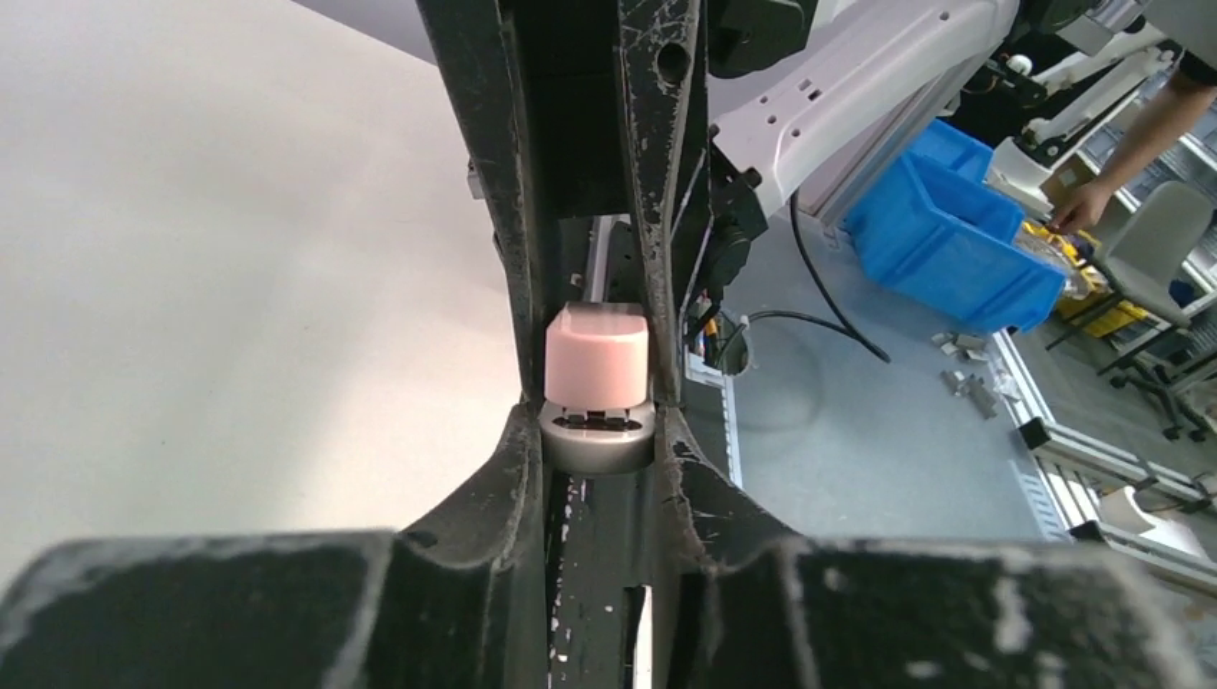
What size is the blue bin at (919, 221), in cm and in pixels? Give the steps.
True size ≈ 25.5 cm
Edge pixels: (861, 199), (1056, 297)
Apparent size = sqrt((1056 - 861)^2 + (297 - 199)^2) = 218 px
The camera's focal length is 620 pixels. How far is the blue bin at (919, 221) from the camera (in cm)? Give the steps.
Distance from the camera = focal length * true size / apparent size = 620 * 25.5 / 218 = 72.5 cm
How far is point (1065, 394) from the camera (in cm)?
292.5
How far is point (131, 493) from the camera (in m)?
0.281
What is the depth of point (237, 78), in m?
0.489
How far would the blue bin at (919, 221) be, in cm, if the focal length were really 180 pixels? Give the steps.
Distance from the camera = focal length * true size / apparent size = 180 * 25.5 / 218 = 21.1 cm
